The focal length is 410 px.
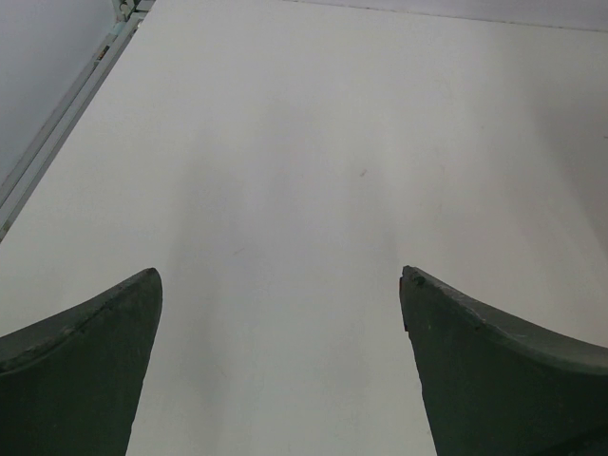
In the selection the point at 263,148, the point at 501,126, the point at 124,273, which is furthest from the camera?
the point at 501,126

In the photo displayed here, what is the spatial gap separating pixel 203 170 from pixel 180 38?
187 mm

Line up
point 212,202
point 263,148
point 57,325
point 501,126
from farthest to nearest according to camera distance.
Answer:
point 501,126 > point 263,148 > point 212,202 > point 57,325

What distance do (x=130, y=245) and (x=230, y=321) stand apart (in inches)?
3.48

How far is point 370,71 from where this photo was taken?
39.3cm

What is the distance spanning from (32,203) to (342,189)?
0.739ft

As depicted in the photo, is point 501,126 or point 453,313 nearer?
point 453,313

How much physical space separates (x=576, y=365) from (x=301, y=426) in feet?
0.57

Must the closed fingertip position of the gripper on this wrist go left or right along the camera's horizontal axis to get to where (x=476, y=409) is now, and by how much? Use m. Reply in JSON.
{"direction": "right", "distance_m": 0.048}

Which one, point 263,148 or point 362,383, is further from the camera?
point 263,148

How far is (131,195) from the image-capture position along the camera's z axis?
11.48 inches

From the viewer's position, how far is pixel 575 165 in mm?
336

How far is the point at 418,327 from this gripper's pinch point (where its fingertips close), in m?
0.05

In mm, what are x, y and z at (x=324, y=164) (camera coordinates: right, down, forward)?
(15, -49, 320)

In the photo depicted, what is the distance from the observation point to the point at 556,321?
25.7 cm

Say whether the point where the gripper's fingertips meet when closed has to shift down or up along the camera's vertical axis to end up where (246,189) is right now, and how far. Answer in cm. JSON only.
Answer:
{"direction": "up", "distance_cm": 4.7}

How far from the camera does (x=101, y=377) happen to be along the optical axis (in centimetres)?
9.6

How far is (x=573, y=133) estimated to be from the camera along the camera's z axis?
359mm

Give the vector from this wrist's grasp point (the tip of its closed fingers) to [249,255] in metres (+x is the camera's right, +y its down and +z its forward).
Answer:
(-0.028, 0.000, 0.121)

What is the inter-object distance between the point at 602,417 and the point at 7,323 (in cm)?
28.0

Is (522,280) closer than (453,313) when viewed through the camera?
No

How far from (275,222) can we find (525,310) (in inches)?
6.66

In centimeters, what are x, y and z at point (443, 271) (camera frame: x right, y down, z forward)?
(9.1, 2.8, 27.2)

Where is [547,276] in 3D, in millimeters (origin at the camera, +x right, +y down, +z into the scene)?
(160, 32, 275)

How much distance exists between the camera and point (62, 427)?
0.08 meters

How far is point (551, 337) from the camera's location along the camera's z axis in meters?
0.09

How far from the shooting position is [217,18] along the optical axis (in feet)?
1.43
